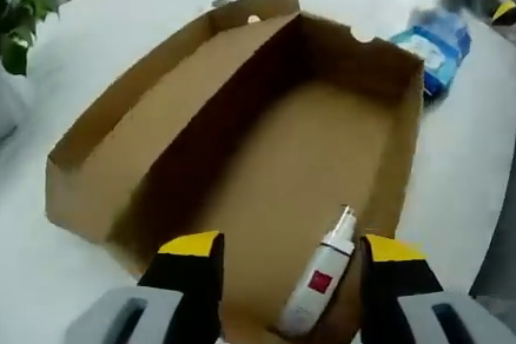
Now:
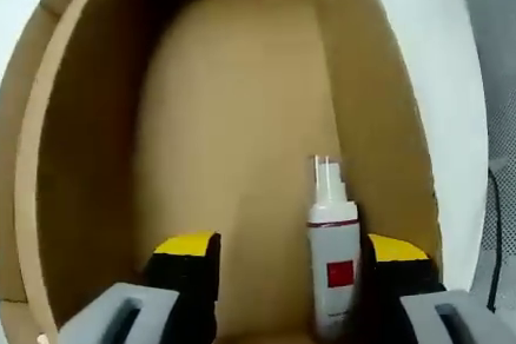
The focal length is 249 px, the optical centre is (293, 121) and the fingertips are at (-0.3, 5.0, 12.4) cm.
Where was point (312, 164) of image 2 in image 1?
[342, 210]
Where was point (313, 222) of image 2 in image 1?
[323, 242]
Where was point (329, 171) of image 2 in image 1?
[349, 219]
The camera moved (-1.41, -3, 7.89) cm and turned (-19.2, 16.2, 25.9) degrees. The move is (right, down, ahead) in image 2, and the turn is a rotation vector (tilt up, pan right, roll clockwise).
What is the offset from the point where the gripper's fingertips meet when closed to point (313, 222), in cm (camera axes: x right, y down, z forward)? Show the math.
Same point in image 1: (323, 242)
Lens distortion: significant, but it mostly cancels in the depth
Without the rotation = (323, 242) rotated by (19.2, -16.2, -25.9) degrees = (282, 144)
Disparity in y = 144 − 222 = -78 px
Pixels from centre = 144 − 121 = 23 px
Depth = (focal length × move down − pixels from centre × move ahead) ÷ disparity = (249 × (-3) − 23 × 7.89) ÷ (-78) = (-747 − 181.47) ÷ (-78) = -928.47 ÷ (-78) = 11.9 cm
Right of the camera ≈ 1.0 cm
Down from the camera ≈ 5.1 cm
From the fingertips = (right, down, depth) − fingertips = (1.0, 5.1, 11.9) − (-0.3, 5.0, 12.4) = (1.3, 0.1, -0.5) cm
Between the fingers? yes
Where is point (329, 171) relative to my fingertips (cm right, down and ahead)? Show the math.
Same point in image 1: (349, 219)
Lens distortion: too large to triangulate
Estimated depth ≈ 14.1 cm
Right of the camera = (x − centre x) × depth ÷ focal length = (329 − 293) × 14.1 ÷ 249 = 2.0 cm
Down from the camera = (y − centre y) × depth ÷ focal length = (171 − 121) × 14.1 ÷ 249 = 2.8 cm
From the fingertips = (right, down, depth) − fingertips = (2.0, 2.8, 14.1) − (-0.3, 5.0, 12.4) = (2.3, -2.2, 1.7) cm
Between the fingers? no
